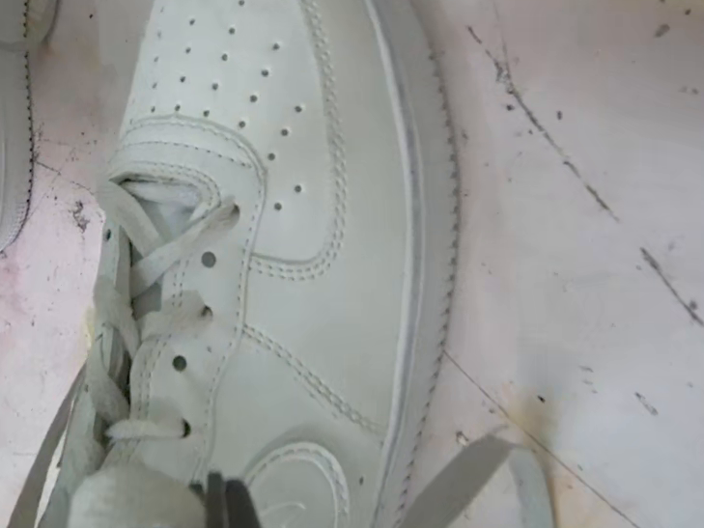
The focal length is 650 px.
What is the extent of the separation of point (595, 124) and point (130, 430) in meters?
0.142

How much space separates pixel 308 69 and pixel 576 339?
101 mm

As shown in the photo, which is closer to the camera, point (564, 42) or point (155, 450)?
point (155, 450)

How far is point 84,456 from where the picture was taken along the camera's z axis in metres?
0.156

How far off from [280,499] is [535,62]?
0.130 meters

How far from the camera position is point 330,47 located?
0.564ft

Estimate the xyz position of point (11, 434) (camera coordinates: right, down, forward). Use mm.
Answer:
(-179, 85, 327)

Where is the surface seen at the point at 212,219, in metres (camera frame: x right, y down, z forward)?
(-0.036, -0.011, 0.163)

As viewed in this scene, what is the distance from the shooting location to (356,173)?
0.176 meters

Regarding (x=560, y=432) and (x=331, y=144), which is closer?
(x=331, y=144)

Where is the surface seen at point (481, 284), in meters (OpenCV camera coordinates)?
(0.036, 0.004, 0.211)

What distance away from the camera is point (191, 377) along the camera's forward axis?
0.166m

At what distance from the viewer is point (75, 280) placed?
0.290m

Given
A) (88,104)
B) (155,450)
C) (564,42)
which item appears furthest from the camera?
(88,104)

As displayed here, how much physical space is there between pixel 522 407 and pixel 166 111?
13.0cm

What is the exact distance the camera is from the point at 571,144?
0.194 meters

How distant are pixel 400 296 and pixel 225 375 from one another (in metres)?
0.052

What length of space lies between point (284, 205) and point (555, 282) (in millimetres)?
81

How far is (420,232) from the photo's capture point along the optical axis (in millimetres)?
189

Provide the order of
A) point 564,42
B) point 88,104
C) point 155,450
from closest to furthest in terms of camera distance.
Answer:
1. point 155,450
2. point 564,42
3. point 88,104

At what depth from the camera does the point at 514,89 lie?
7.79 inches

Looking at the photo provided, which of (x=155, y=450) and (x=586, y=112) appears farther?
(x=586, y=112)

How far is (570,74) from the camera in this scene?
191 mm
